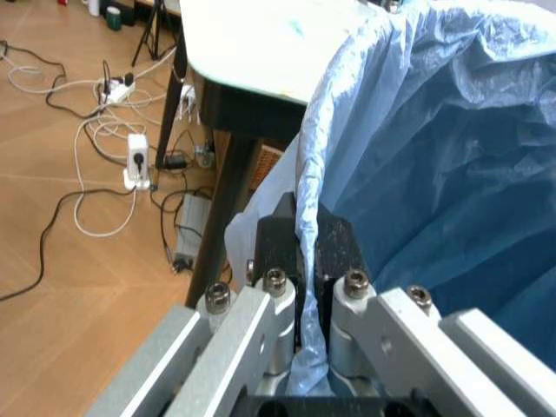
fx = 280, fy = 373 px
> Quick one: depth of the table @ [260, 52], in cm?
28.5 cm
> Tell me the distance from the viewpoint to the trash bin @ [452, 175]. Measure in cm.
19.4 cm
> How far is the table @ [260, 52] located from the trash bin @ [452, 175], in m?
0.194 m
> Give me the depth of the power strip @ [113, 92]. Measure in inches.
56.7 in
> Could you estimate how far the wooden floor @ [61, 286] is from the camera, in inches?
33.2 in
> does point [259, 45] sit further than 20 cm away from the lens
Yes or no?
yes
